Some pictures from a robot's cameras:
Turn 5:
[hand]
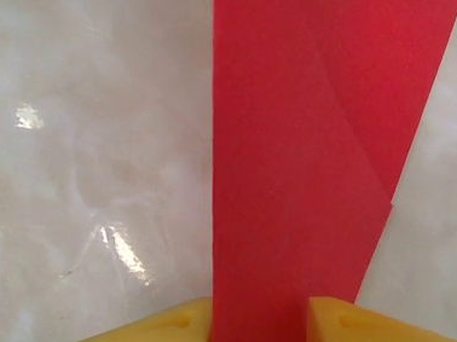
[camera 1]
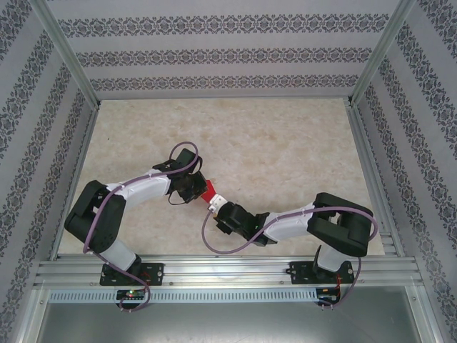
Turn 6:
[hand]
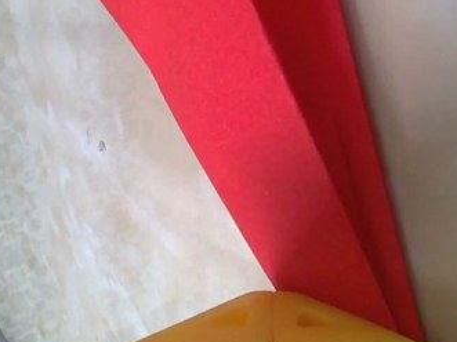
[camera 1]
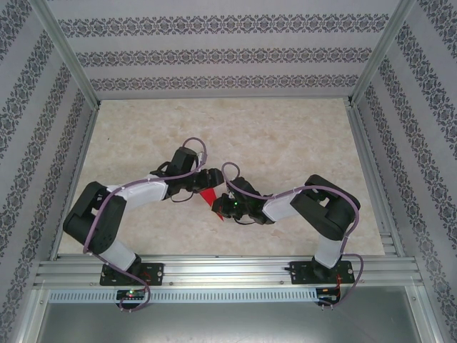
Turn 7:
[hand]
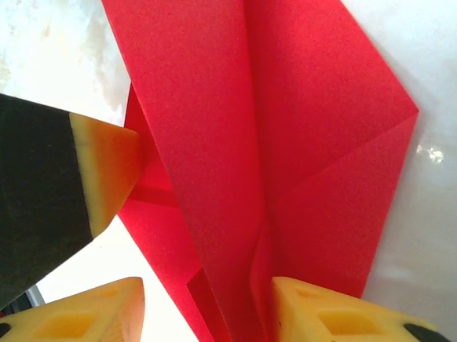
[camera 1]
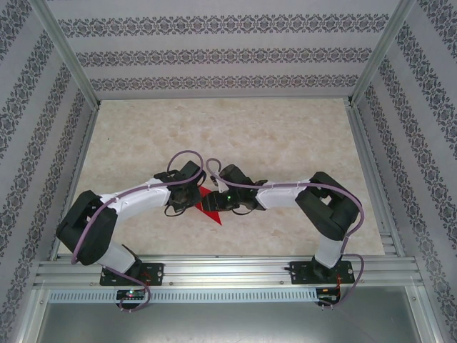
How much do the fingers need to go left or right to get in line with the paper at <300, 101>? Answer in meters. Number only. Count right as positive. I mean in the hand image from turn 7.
0.029
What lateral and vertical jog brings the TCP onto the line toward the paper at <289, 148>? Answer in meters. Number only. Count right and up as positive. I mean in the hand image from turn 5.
(0.004, 0.031)
